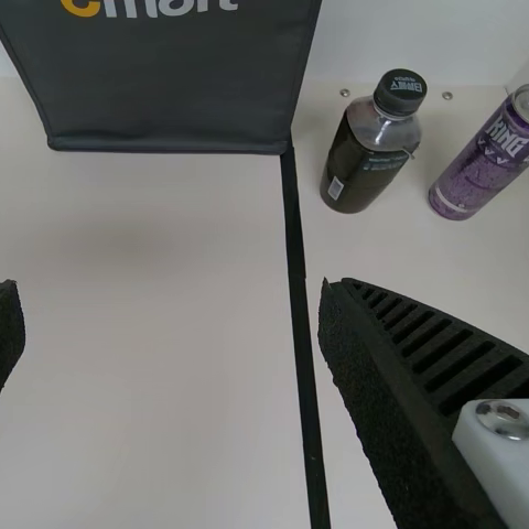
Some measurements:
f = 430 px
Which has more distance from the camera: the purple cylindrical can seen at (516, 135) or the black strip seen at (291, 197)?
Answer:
The black strip
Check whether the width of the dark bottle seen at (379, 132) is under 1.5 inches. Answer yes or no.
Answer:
No
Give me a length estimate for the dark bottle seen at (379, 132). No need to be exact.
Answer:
Approximately 16 centimeters
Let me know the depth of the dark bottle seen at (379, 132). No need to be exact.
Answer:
Approximately 39 centimeters
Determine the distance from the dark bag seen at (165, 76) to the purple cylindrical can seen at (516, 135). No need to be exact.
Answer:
Approximately 33 centimeters
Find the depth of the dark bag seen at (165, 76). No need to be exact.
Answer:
Approximately 45 centimeters
